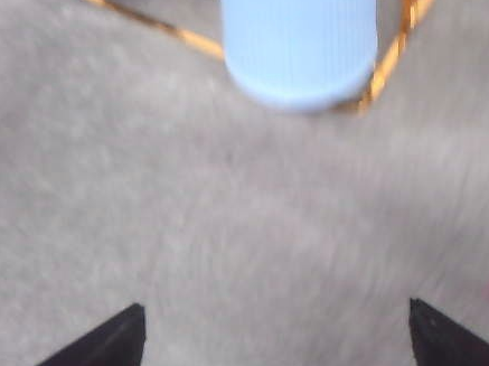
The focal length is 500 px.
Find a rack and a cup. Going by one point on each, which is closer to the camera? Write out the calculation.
Rack: pixel (400, 36), depth ≈ 31.4 cm
Cup: pixel (298, 15), depth ≈ 21.9 cm
Depths: 21.9 < 31.4
Answer: cup
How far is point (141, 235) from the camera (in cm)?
28.2
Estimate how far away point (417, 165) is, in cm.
28.3
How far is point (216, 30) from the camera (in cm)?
33.7
